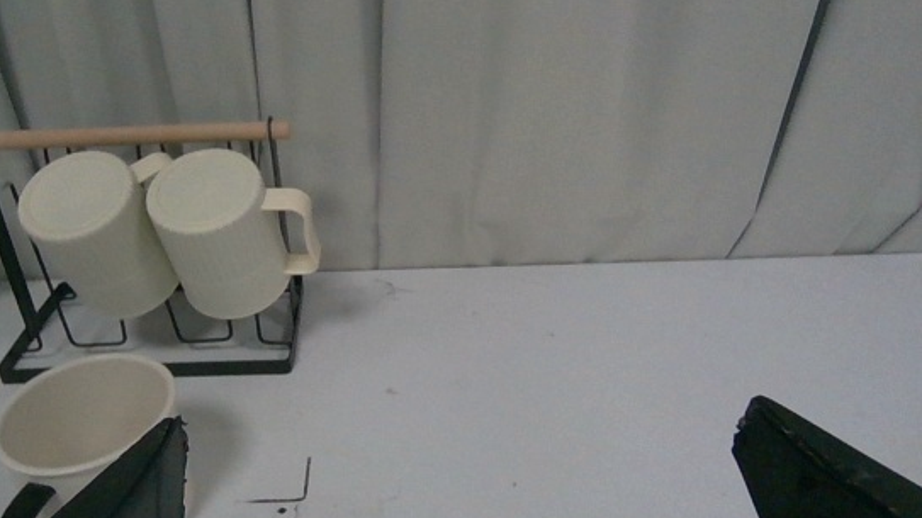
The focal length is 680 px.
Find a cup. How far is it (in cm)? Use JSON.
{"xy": [82, 206], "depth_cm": 41.5}
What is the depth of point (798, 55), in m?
0.504
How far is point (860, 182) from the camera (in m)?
0.573
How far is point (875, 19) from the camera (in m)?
0.484
